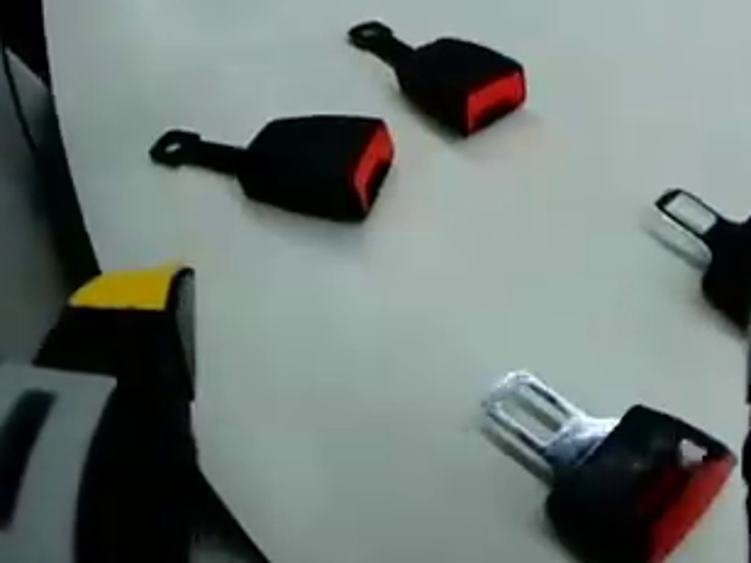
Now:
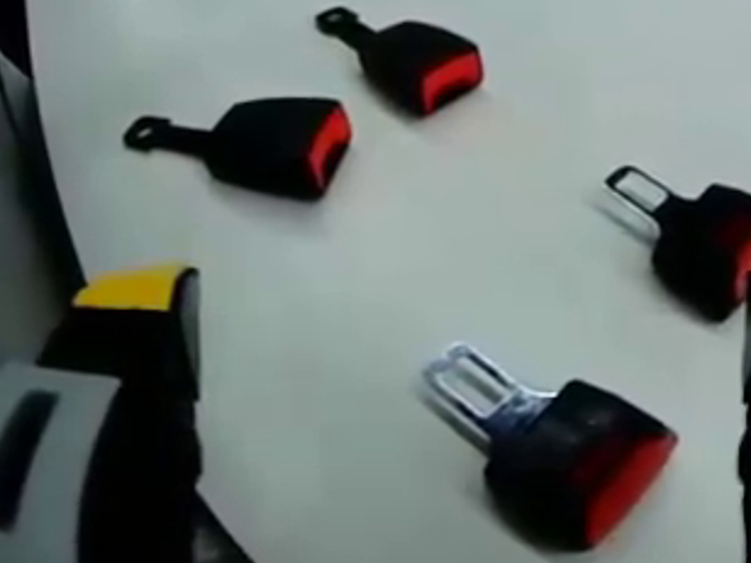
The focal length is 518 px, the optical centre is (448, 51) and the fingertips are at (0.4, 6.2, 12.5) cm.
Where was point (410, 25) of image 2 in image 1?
[449, 42]
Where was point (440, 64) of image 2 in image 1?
[483, 84]
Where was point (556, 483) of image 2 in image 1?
[619, 509]
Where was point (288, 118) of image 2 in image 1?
[328, 136]
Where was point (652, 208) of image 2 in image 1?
[701, 231]
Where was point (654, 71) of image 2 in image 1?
[691, 90]
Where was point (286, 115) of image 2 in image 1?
[326, 134]
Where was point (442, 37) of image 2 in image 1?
[484, 56]
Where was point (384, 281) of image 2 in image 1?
[434, 308]
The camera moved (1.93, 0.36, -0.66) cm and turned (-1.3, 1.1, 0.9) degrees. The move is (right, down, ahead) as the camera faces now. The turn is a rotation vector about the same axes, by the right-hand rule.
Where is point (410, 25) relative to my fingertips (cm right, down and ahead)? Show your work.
Match in image 1: (449, 42)
Lens distortion: small
Without the rotation = (449, 42) rotated by (1.3, -1.1, -0.9) degrees = (439, 30)
Parallax in x = 439 - 410 = 29 px
Pixels from centre = 439 - 448 = -9 px
Depth = (focal length * move right - pixels from centre * move ahead) / parallax = (518 * 1.93 - (-9) * (-0.66)) / 29 = (999.74 - 5.94) / 29 = 993.8 / 29 = 34.3 cm
Right of the camera = (x - centre x) * depth / focal length = (410 - 448) * 34.3 / 518 = -2.5 cm
Down from the camera = (y - centre y) * depth / focal length = (25 - 51) * 34.3 / 518 = -1.7 cm
From the fingertips = (right, down, depth) - fingertips = (-2.5, -1.7, 34.3) - (0.4, 6.2, 12.5) = (-2.9, -7.9, 21.8) cm
Is that point where the fingertips would close? no
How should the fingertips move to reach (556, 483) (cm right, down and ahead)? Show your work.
Match in image 1: (619, 509)
Lens distortion: too large to triangulate
Depth by eye ≈ 10.8 cm
Right of the camera ≈ 3.1 cm
Down from the camera ≈ 12.5 cm
From the fingertips = (right, down, depth) - fingertips = (3.1, 12.5, 10.8) - (0.4, 6.2, 12.5) = (2.7, 6.3, -1.7) cm
Is that point where the fingertips would close? no
